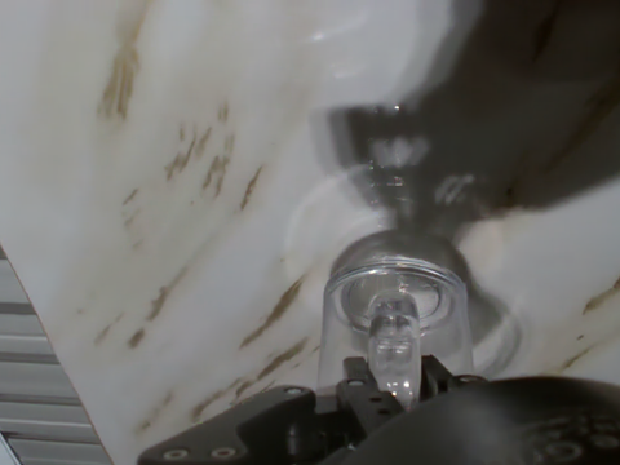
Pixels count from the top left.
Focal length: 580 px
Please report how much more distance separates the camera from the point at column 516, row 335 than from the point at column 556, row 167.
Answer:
6.2 centimeters
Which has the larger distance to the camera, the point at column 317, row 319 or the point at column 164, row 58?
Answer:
the point at column 317, row 319
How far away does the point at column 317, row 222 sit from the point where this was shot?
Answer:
29.9 centimeters
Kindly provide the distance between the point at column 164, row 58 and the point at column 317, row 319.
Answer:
16.7 centimeters
